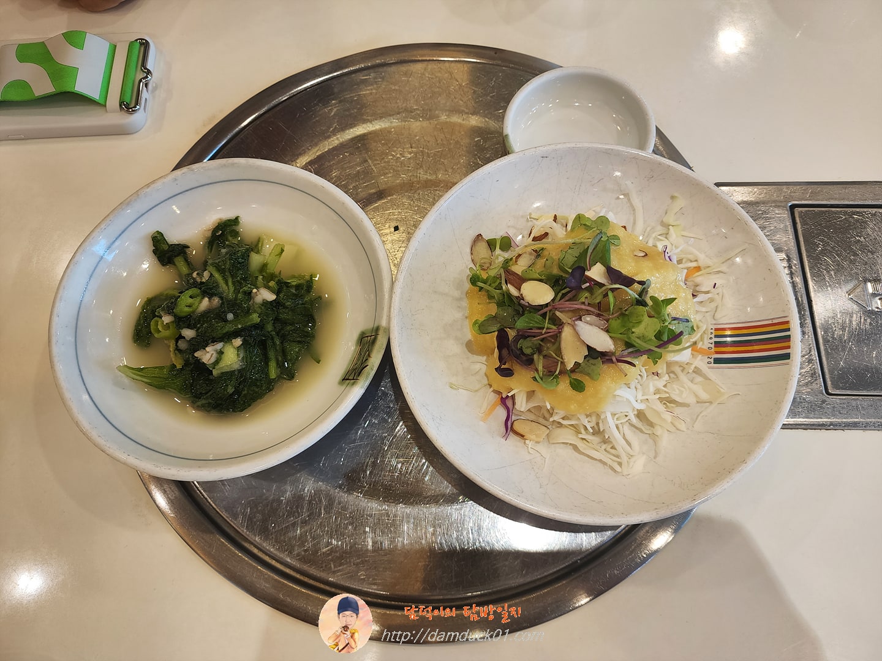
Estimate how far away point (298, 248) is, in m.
0.31
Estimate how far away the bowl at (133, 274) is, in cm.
33.0
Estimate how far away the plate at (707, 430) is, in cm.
32.0
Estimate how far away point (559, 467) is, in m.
0.29
